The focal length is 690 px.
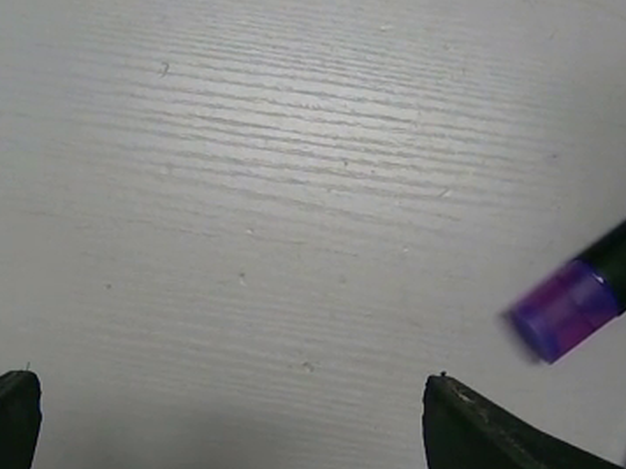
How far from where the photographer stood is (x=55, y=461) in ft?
0.81

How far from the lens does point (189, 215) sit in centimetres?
25.7

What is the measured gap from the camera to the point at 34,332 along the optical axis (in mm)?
247

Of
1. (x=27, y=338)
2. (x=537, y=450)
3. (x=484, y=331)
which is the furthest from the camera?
(x=484, y=331)

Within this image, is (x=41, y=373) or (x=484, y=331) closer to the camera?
(x=41, y=373)

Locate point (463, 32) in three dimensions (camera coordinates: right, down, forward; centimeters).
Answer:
(5.6, -7.5, 27.4)

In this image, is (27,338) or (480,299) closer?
(27,338)

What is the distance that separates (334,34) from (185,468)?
0.17 meters

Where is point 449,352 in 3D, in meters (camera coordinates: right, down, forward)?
(0.052, 0.046, 0.268)

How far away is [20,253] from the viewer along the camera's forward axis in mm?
248

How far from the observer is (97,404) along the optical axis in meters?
0.25

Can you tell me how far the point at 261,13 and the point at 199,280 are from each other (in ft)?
0.33

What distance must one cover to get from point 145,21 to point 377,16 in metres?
0.09

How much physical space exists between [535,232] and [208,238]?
0.411 feet

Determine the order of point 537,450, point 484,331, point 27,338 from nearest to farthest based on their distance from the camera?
point 537,450, point 27,338, point 484,331

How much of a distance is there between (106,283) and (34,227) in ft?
0.11

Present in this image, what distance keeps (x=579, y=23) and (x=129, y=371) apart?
21.6cm

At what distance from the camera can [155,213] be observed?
0.26m

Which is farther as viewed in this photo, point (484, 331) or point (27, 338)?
point (484, 331)

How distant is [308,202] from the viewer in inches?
10.37

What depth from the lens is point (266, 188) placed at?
262 mm

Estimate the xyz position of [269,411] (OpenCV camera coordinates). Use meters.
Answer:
(-0.016, 0.068, 0.258)

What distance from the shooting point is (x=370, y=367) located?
0.26 m
